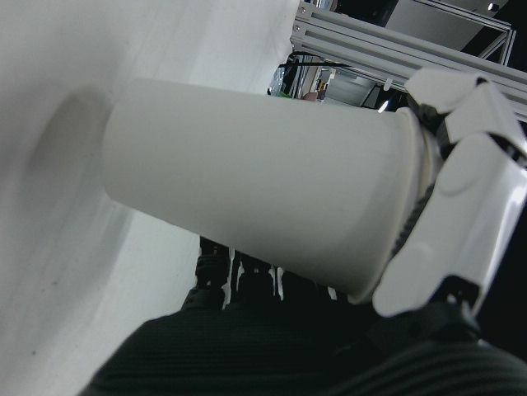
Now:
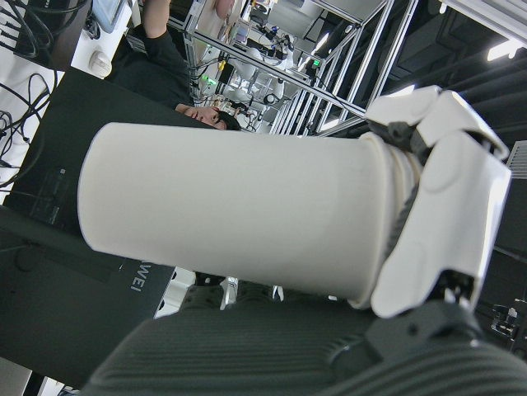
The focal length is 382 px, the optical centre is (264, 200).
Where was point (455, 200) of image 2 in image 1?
moved
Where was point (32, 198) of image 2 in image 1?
hidden
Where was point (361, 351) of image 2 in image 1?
on the gripper
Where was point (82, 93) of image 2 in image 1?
hidden
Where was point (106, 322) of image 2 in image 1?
out of view
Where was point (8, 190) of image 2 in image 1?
hidden
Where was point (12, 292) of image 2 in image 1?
out of view
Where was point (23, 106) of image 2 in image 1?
hidden
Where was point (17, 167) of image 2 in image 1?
hidden
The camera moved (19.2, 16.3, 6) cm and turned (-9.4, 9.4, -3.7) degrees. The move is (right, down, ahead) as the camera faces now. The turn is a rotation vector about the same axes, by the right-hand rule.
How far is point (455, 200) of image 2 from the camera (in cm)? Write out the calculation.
Match in image 1: it moved, so can't triangulate
Estimated depth ≈ 8.0 cm
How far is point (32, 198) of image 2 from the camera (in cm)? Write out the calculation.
Match in image 1: hidden, so can't triangulate
Estimated depth ≈ 66.1 cm
